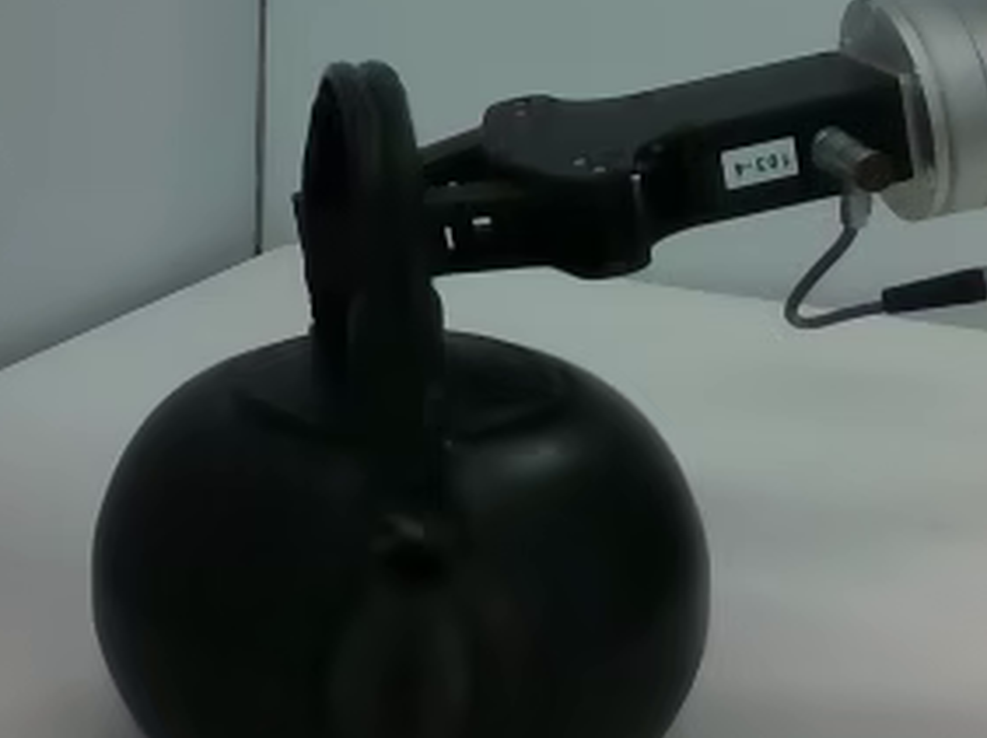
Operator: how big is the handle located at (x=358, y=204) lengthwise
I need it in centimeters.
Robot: 7.5 cm or so.
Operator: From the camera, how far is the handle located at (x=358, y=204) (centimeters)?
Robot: Its depth is about 42.8 cm.
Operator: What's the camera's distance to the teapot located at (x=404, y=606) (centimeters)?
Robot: Close to 41.0 cm.
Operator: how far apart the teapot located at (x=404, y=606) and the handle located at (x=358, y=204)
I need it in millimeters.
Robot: Around 79 mm, point to point.
